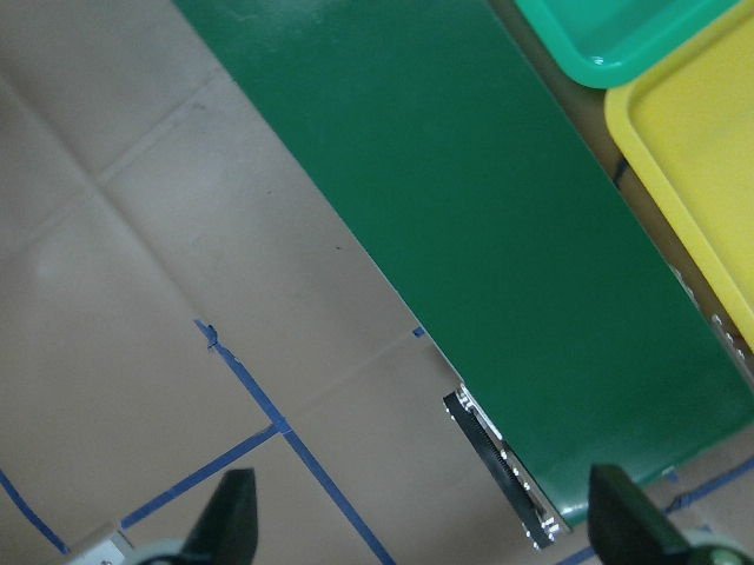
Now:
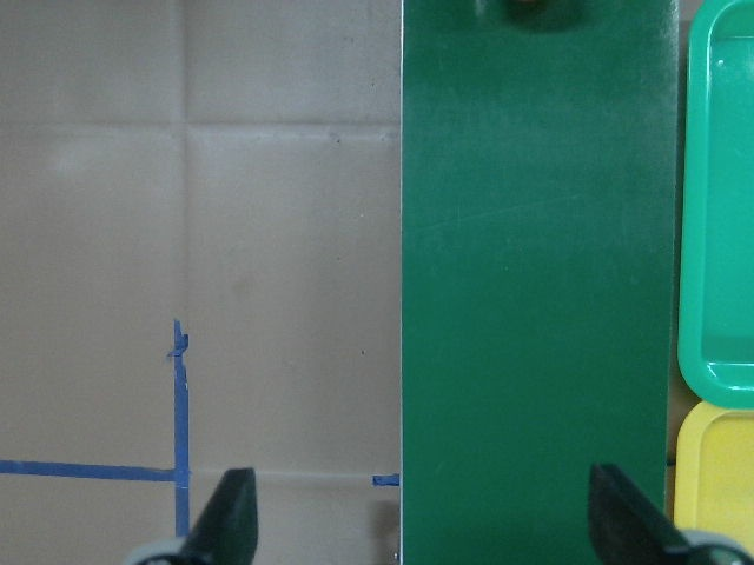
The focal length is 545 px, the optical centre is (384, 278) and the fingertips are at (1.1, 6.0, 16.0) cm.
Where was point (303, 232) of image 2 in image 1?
[230, 192]
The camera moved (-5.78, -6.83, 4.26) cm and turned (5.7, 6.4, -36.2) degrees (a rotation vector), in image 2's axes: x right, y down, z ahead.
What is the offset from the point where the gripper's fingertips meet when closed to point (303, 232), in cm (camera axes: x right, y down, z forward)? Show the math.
Same point in image 1: (230, 192)
Lens distortion: small
Without the rotation = (230, 192) rotated by (-5.7, -6.4, 36.2) degrees = (236, 148)
Disparity in y = 148 - 232 = -84 px
Pixels from centre = 148 - 278 = -130 px
Depth = (focal length · move down - pixels from centre · move ahead) / disparity = (545 · (-6.83) - (-130) · 4.26) / (-84) = (-3722.35 - (-553.8)) / (-84) = -3168.55 / (-84) = 37.7 cm
Right of the camera = (x - centre x) · depth / focal length = (303 - 384) · 37.7 / 545 = -5.6 cm
Down from the camera = (y - centre y) · depth / focal length = (232 - 278) · 37.7 / 545 = -3.2 cm
Offset = (right, down, depth) - fingertips = (-5.6, -3.2, 37.7) - (1.1, 6.0, 16.0) = (-6.7, -9.2, 21.7) cm
If I closed now, would that point be between the fingertips? no
